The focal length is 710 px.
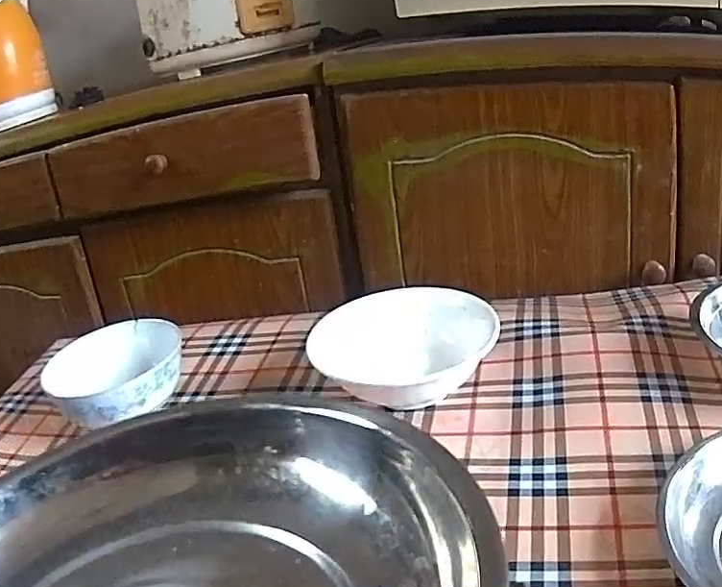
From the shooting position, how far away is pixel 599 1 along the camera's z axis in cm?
76.3

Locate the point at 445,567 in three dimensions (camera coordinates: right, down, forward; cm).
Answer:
(1.7, 5.7, 14.3)

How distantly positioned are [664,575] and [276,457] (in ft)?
0.921

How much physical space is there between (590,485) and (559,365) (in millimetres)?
153

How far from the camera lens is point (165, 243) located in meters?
0.949

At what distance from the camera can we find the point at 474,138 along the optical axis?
0.793m

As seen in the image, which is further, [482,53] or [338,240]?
[338,240]

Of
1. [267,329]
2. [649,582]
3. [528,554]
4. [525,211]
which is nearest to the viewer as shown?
[649,582]

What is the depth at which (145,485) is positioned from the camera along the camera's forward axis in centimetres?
20.7

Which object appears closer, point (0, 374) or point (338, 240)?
point (338, 240)

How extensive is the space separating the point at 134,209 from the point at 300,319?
0.340 metres

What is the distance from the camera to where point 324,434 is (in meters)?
0.193

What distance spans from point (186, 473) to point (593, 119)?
67.0cm

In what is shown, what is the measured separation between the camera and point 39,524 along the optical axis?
0.657ft

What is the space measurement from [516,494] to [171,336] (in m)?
0.338

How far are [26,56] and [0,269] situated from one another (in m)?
0.361

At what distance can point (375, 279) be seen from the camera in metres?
0.892

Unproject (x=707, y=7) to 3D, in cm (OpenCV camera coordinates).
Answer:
(39.0, -35.7, 73.0)

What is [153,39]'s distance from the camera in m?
1.010

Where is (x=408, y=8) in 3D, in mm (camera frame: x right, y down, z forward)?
(50, -352, 829)

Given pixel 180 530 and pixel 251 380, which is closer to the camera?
pixel 180 530

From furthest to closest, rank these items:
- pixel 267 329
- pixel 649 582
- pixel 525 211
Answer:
pixel 525 211 → pixel 267 329 → pixel 649 582

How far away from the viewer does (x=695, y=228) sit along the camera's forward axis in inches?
30.01
